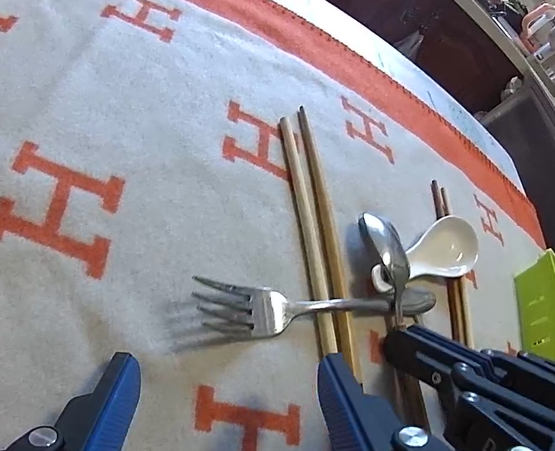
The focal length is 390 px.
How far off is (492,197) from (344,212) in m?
0.264

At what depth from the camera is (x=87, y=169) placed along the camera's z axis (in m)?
0.140

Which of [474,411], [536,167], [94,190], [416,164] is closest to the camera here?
[474,411]

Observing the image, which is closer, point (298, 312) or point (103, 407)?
point (103, 407)

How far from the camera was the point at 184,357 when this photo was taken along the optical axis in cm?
12.9

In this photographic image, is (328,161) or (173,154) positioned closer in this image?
(173,154)

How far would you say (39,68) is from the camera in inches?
5.78

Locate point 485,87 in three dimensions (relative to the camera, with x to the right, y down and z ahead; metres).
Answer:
(0.627, -0.414, 1.003)

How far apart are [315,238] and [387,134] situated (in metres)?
0.149

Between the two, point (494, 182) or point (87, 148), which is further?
point (494, 182)

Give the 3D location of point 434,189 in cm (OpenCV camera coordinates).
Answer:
(12.5, -3.0, 29.5)

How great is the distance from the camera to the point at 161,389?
119 millimetres

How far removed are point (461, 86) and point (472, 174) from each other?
2.654 feet

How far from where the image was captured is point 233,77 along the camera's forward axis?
0.218 metres

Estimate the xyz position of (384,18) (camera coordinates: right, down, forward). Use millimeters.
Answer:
(281, -519, 868)

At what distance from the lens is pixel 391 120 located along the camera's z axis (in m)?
0.312

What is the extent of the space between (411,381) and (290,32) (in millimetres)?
262

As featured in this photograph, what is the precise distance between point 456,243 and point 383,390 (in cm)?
12.5

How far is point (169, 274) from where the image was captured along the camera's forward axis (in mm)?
140

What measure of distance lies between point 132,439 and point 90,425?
0.039 meters

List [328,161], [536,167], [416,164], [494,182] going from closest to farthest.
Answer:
[328,161] → [416,164] → [494,182] → [536,167]

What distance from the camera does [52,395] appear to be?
9.8 cm

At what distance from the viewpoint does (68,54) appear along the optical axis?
160 millimetres
